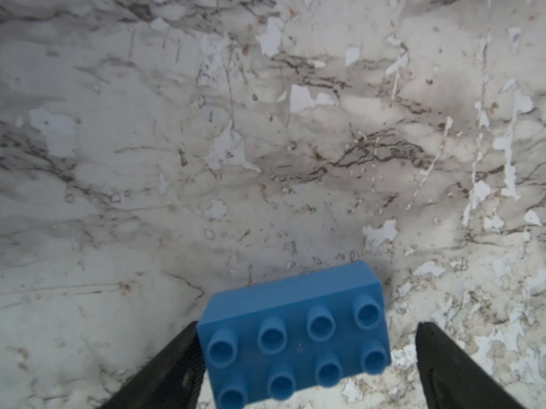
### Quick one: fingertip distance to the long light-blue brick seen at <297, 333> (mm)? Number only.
16

